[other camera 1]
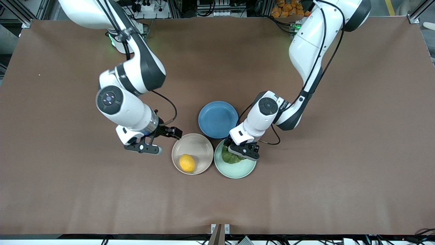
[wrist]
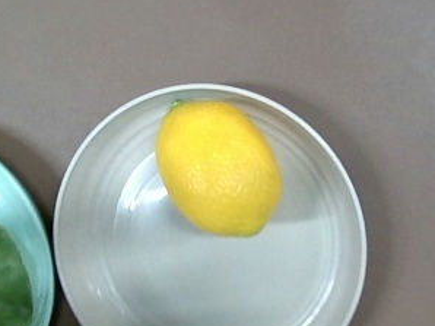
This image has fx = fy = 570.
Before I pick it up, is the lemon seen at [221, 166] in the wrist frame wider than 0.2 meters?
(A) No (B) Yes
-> A
